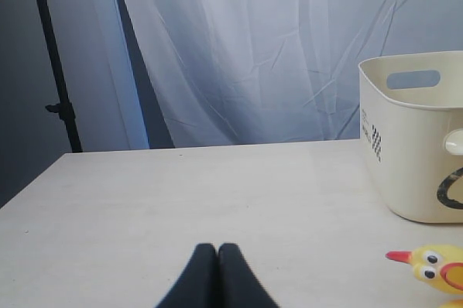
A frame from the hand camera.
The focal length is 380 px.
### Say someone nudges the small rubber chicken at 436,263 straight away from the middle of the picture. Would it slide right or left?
right

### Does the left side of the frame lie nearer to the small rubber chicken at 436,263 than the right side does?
no

